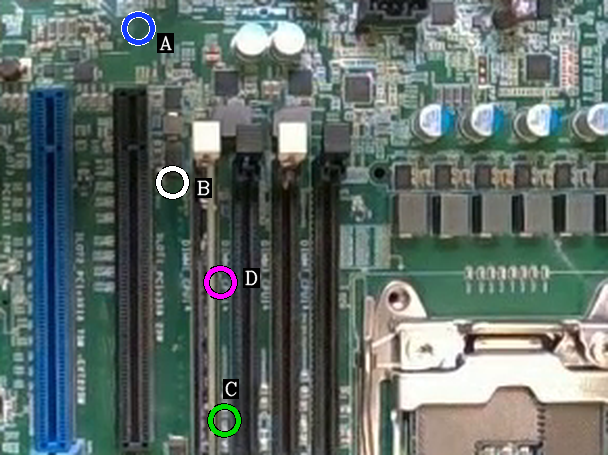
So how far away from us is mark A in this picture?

21.0 centimetres.

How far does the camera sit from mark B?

21.0 centimetres.

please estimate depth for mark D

21.0 centimetres.

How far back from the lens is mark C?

21.0 centimetres.

